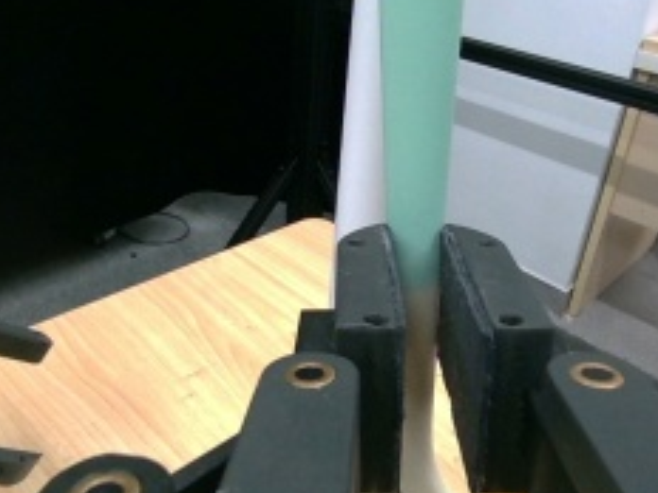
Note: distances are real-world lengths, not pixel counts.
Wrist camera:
Straight-line distance, pixel (577, 219) to pixel (163, 60): 3.6 ft.
The depth of pixel (577, 219) is 5.0 ft.
Of pixel (163, 60) and pixel (503, 60), the more remote from the camera is pixel (163, 60).
